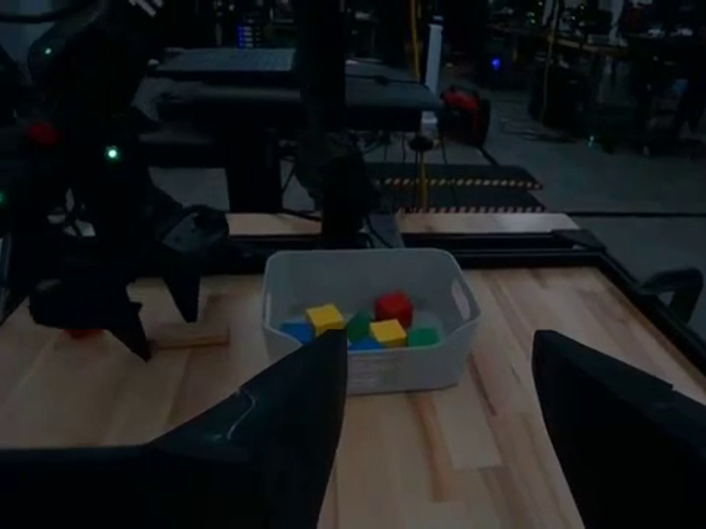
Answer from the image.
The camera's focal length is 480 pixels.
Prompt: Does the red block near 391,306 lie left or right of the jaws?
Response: The answer is left.

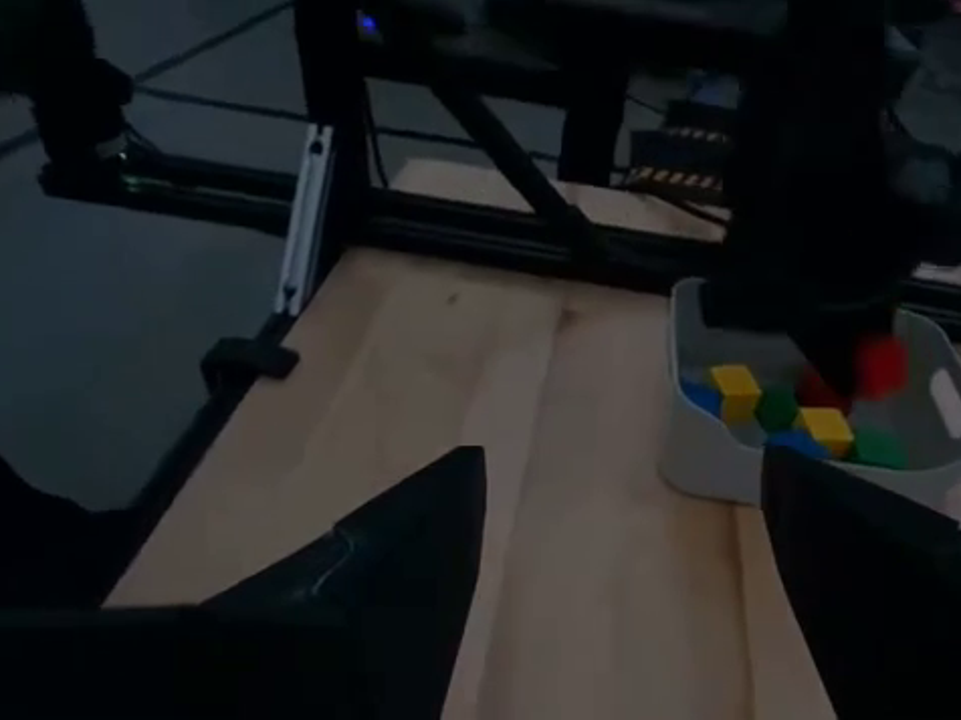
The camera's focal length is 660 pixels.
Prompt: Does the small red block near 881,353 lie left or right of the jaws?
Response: The answer is right.

